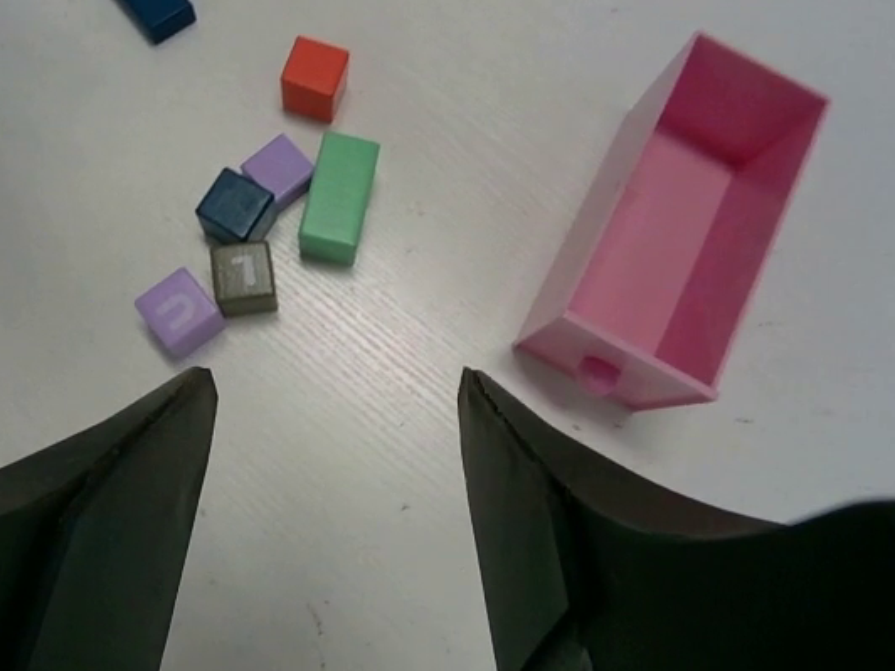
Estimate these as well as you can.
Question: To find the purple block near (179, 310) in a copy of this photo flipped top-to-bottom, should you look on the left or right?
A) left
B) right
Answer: A

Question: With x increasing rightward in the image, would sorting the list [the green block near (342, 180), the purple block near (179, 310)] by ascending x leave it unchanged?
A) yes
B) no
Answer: B

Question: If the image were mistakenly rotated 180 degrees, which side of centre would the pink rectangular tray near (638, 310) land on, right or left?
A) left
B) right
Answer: A

